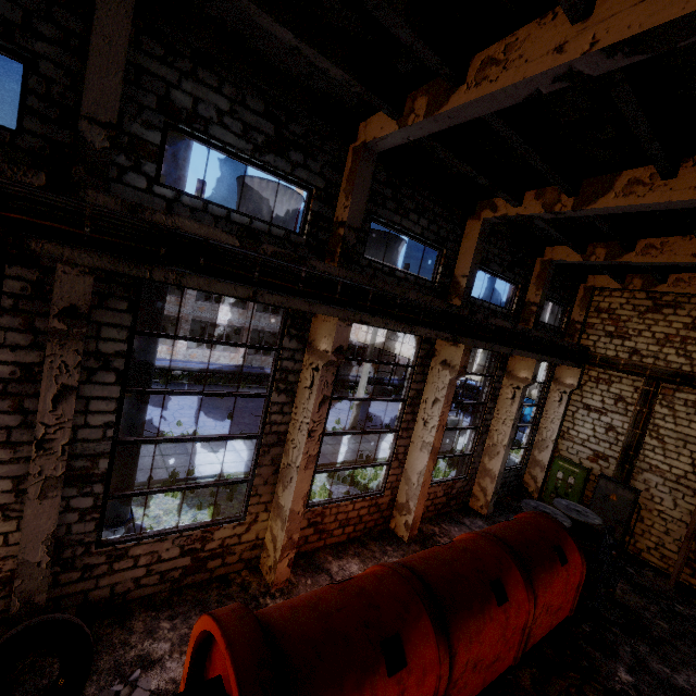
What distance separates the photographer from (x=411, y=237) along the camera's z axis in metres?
9.34

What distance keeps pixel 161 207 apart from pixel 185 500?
366 inches

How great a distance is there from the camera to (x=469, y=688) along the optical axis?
6.38 m

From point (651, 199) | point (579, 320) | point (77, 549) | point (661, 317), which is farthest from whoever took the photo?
point (579, 320)

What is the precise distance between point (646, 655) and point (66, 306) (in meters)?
14.5

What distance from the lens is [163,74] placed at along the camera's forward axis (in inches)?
216

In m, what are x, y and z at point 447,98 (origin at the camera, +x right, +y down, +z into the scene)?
(1.59, -3.98, 5.55)

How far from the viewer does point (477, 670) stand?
253 inches

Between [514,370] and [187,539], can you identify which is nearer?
[187,539]

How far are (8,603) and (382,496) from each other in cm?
843

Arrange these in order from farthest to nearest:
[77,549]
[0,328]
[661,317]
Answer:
[661,317] → [77,549] → [0,328]

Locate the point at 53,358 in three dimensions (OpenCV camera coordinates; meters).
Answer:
(-4.09, 0.14, 4.84)

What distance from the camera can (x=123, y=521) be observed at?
7562 mm

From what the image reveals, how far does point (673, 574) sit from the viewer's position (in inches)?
458

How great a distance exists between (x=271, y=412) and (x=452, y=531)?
8.29 m

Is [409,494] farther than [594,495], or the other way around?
[594,495]

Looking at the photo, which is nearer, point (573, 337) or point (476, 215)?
point (476, 215)

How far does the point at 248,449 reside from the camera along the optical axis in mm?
15789

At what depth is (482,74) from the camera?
5.07 m

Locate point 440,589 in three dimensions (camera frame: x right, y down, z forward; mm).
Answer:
(1699, 4422, 6359)

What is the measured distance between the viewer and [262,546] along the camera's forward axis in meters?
8.60

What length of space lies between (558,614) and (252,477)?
27.5 feet

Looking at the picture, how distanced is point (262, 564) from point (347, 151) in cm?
988
